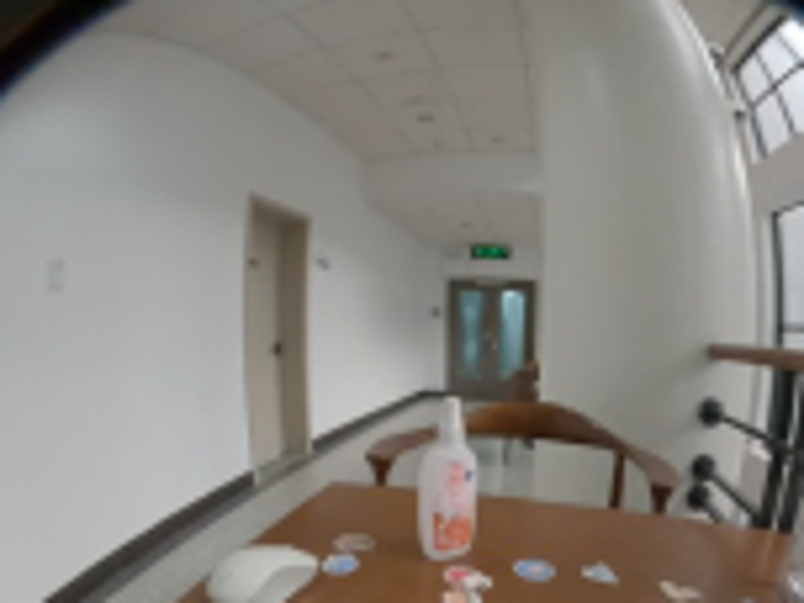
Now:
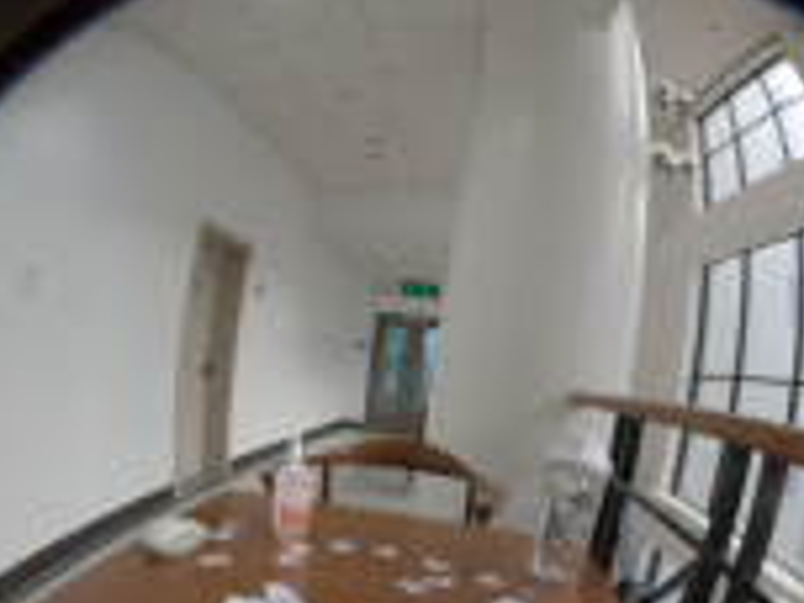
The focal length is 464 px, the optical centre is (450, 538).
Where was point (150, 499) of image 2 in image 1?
[228, 489]
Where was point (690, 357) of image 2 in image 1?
[772, 307]
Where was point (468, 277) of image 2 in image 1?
[570, 220]
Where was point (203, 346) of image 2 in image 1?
[270, 325]
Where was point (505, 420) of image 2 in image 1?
[636, 378]
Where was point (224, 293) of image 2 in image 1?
[286, 269]
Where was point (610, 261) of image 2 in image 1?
[722, 201]
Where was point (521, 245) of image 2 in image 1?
[626, 183]
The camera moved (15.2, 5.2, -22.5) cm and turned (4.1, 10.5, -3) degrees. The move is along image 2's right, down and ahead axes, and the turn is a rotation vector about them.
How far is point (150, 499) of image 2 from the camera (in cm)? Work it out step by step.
In image 1: (228, 489)
Lens distortion: too large to triangulate
Depth by eye ≈ 270.6 cm
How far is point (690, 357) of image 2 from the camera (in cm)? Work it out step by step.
In image 1: (772, 307)
Lens distortion: too large to triangulate
Depth by eye ≈ 572.0 cm
